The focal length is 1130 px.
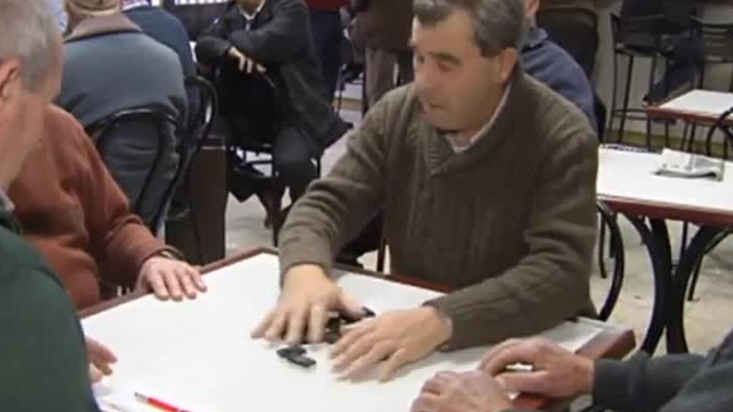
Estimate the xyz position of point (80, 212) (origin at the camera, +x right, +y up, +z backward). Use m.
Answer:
(-0.54, -0.01, -2.15)

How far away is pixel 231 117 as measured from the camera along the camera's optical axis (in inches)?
183

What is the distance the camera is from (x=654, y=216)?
2.87 m

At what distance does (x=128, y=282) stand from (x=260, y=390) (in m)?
0.73

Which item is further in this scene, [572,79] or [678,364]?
[572,79]

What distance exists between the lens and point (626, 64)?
7257mm

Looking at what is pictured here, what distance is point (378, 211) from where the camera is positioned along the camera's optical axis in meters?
2.23

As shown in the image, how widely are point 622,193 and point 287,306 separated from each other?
1.46 meters

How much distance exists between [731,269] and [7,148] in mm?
3909

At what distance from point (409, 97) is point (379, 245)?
2.95 feet

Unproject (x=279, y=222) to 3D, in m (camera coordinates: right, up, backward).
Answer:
(-0.36, -0.07, -4.63)

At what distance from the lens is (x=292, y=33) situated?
4676 millimetres

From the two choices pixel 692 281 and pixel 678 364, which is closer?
pixel 678 364

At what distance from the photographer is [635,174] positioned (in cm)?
323

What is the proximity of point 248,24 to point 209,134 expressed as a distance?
83 cm

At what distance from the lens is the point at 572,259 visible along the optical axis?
74.9 inches

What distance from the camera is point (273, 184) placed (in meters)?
4.52

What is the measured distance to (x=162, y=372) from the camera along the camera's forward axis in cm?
158

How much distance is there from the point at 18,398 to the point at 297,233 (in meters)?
1.07

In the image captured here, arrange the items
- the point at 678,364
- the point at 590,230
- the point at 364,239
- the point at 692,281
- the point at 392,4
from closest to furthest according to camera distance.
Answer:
the point at 678,364 < the point at 590,230 < the point at 364,239 < the point at 692,281 < the point at 392,4

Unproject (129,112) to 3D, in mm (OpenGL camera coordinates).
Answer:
(-656, 258, -3124)

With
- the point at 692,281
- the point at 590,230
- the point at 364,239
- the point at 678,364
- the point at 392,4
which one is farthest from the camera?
the point at 392,4

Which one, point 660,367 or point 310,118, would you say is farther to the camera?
point 310,118
